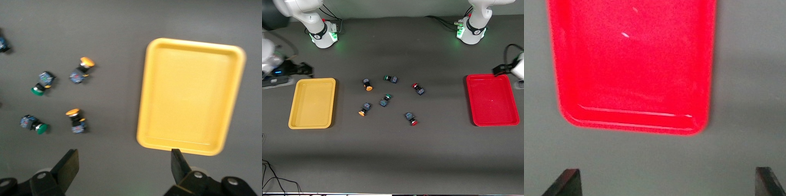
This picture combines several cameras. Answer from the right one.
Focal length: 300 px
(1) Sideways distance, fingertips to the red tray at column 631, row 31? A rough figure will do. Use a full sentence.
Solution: I need to move sideways to line up with the red tray at column 631, row 31, and the move is 9 centimeters left.
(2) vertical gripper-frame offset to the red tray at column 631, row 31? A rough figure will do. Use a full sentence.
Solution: The TCP, moving up or down in the tool frame to center on the red tray at column 631, row 31, needs to go 11 centimeters up.
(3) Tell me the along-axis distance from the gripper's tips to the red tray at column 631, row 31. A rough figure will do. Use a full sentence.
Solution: The approach-axis offset between the TCP and the red tray at column 631, row 31 is 35 centimeters.
